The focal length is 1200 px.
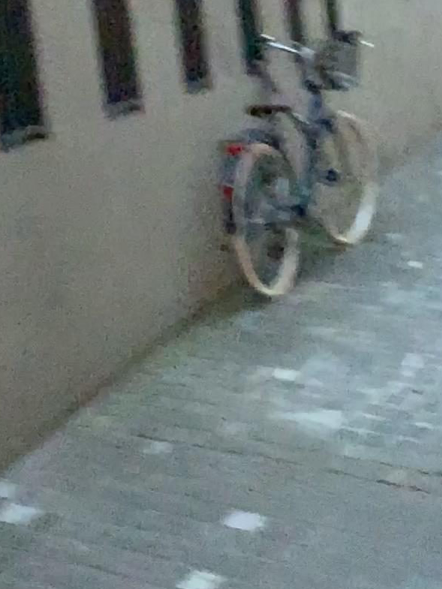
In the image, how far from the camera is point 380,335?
15.1ft

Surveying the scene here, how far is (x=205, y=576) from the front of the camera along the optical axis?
291 centimetres

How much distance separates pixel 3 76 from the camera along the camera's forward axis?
3.86 m

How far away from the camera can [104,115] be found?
461 centimetres

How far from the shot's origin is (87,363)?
4.38 metres

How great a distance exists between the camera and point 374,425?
3761 millimetres

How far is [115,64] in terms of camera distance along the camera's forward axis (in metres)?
4.75

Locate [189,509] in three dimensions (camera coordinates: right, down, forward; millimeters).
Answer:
(-88, 562, 3261)

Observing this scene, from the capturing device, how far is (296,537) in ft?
10.1

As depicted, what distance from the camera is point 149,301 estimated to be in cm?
489
